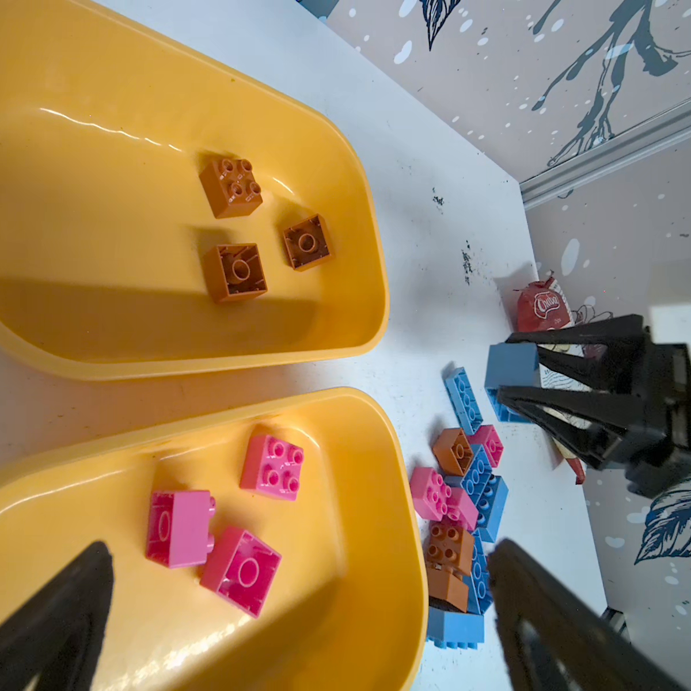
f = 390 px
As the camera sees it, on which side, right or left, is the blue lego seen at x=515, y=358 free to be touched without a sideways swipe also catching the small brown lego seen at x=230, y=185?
right

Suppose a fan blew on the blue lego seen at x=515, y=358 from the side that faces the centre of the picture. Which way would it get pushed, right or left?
right

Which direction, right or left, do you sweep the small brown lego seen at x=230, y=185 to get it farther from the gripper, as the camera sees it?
left

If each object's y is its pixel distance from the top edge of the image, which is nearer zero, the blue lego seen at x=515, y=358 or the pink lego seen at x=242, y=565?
the blue lego

